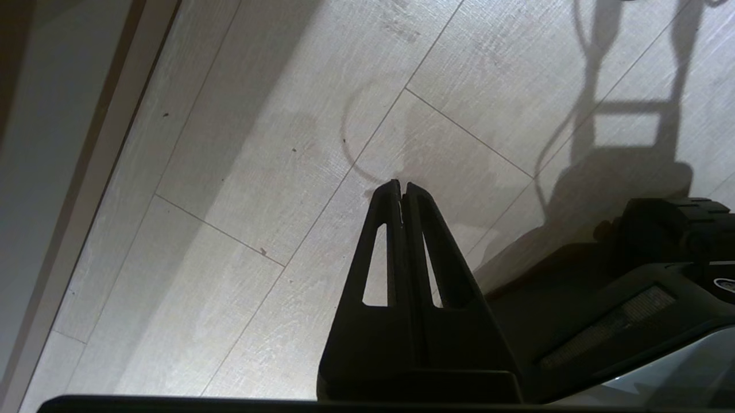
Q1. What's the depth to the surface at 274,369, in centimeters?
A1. 59.8 cm

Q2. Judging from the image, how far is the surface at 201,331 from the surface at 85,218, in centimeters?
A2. 22.6 cm

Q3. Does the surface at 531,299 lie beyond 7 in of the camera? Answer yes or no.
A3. yes

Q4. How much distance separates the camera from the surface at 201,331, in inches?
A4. 22.5 in

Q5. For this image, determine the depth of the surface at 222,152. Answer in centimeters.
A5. 45.9 cm

